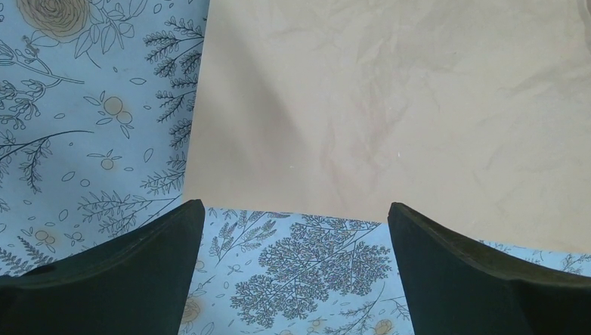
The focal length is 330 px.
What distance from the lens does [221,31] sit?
8.20 inches

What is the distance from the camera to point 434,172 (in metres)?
0.259

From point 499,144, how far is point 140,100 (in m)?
0.272

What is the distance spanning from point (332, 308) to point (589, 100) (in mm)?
275

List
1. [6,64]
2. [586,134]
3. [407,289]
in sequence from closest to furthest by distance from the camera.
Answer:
[407,289] < [6,64] < [586,134]

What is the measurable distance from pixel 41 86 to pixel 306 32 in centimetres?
17.4

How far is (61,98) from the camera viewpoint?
0.699 feet

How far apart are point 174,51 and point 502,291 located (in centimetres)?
21.3

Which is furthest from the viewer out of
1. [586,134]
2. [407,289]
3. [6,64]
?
[586,134]

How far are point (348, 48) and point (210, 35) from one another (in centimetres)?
9.1

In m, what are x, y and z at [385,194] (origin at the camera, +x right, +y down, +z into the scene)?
(0.073, 0.022, 0.261)

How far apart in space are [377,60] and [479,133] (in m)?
0.103

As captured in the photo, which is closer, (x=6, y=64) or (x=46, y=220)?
(x=6, y=64)

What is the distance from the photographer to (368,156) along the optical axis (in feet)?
0.814

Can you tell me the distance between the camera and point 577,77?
0.243 metres

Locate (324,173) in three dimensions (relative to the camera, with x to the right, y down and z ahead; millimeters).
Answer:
(22, 5, 250)

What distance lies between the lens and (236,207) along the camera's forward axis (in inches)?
9.88

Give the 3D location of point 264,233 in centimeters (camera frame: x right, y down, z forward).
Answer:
(-2.5, 5.3, 26.3)

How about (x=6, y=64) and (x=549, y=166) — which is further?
(x=549, y=166)

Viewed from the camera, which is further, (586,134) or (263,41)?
(586,134)

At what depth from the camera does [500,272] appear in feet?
0.233

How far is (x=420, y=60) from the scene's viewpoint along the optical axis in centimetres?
22.7

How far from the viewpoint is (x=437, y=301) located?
0.318ft
